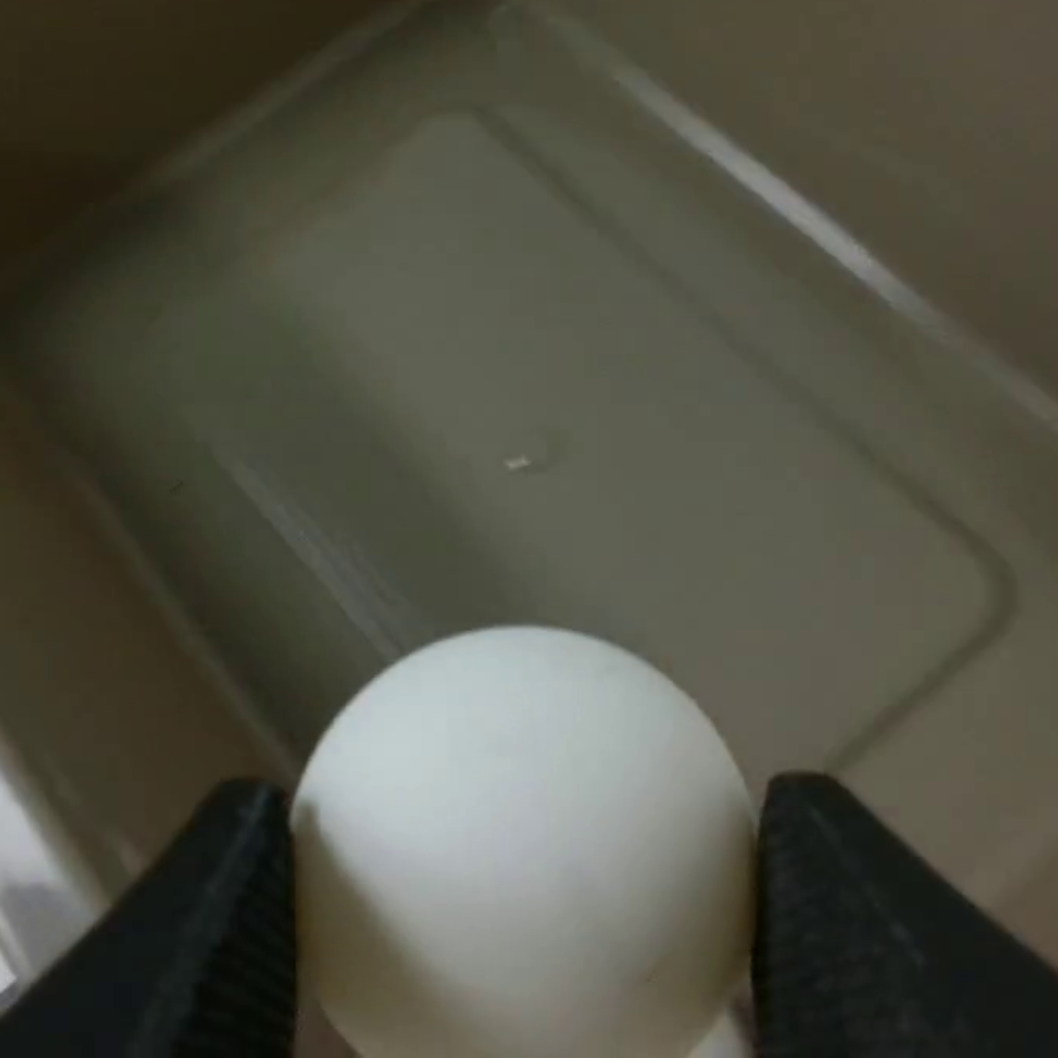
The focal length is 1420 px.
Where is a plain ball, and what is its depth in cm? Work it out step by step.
Position in the image: (519, 804)
Edges: (296, 842), (752, 842)
Span in the image = 752 - 296 = 456 px
Real span ≈ 3.6 cm
Depth = focal length · real span / span in the image = 1420 · 3.6 / 456 = 11.2 cm
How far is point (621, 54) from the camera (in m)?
0.343
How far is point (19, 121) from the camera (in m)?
0.323
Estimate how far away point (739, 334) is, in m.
0.303
